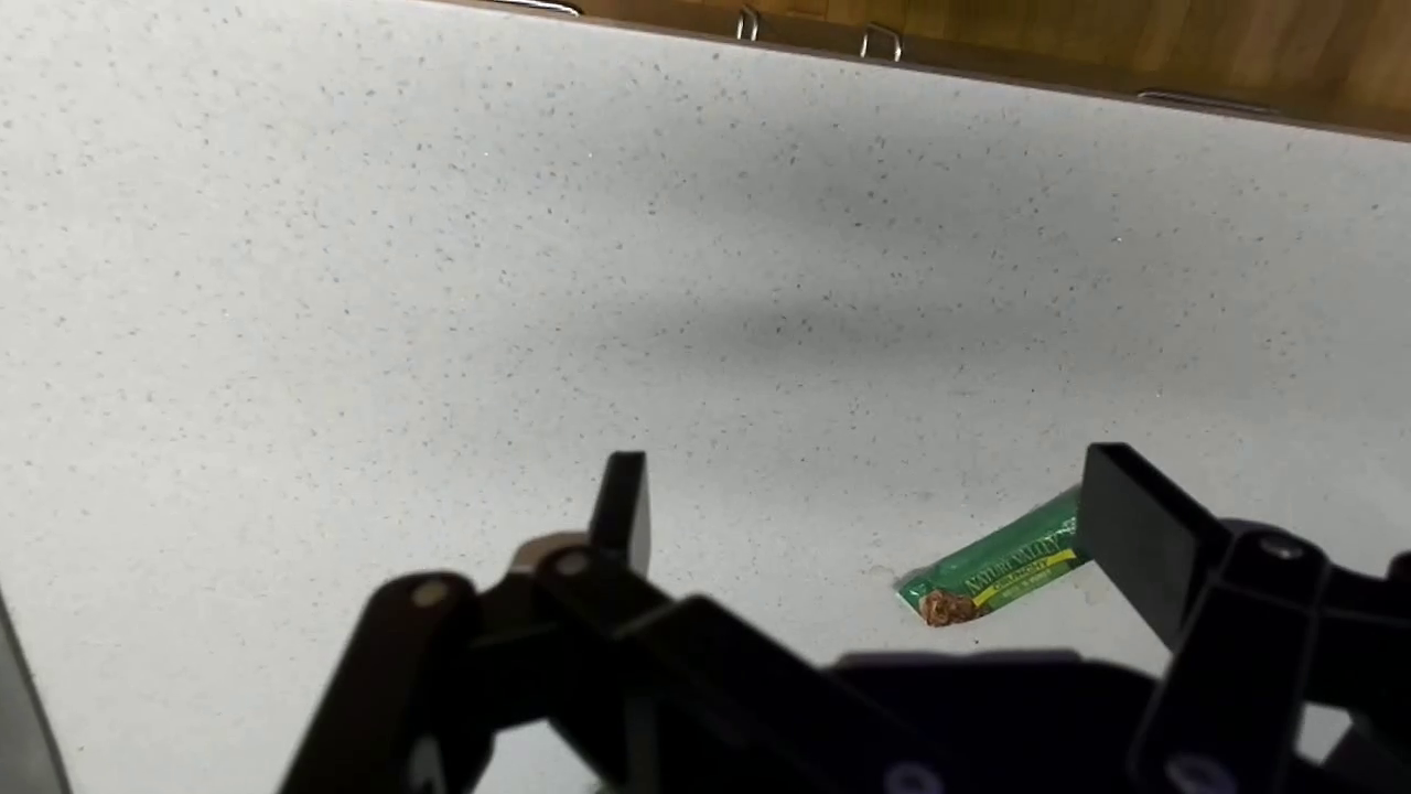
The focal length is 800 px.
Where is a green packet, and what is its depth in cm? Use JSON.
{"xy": [1026, 553], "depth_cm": 47.8}
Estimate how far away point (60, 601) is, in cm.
48.1
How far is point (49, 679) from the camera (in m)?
0.510
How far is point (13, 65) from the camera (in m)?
0.341
